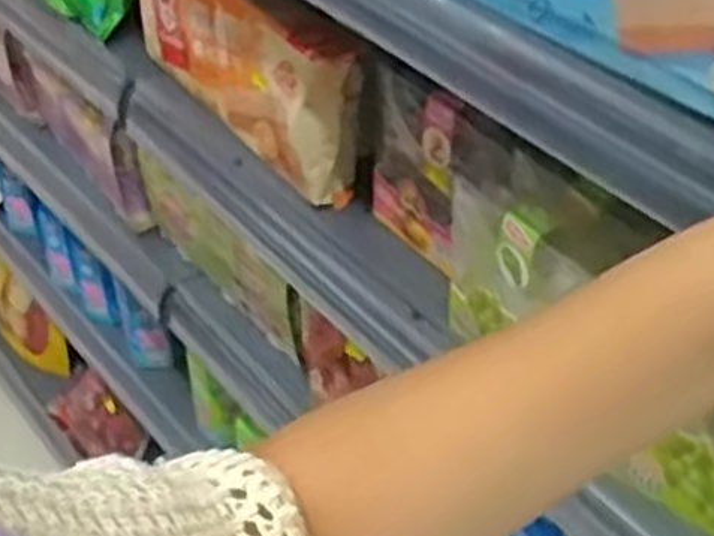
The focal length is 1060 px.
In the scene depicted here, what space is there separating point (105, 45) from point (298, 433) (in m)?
0.63

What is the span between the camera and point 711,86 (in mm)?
408

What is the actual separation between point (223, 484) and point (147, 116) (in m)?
0.59

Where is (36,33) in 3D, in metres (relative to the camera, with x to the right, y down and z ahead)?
(-0.312, -0.227, 1.029)

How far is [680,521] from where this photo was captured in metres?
0.56

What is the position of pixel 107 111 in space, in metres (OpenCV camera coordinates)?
(-0.230, -0.143, 0.973)

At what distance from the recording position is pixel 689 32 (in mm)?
408

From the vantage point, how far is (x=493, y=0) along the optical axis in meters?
0.49

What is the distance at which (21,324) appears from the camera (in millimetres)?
1607

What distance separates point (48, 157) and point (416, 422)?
0.96 metres

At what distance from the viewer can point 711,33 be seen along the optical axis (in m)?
0.40

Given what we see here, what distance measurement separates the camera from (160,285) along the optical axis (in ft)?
3.44

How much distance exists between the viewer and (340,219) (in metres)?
0.77

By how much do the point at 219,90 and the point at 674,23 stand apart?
1.535ft

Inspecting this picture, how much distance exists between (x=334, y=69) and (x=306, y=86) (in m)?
0.02

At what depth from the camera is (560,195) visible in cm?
58.6

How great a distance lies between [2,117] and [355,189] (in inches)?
27.07

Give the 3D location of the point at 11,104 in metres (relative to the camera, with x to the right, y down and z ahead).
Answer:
(-0.400, -0.189, 1.221)
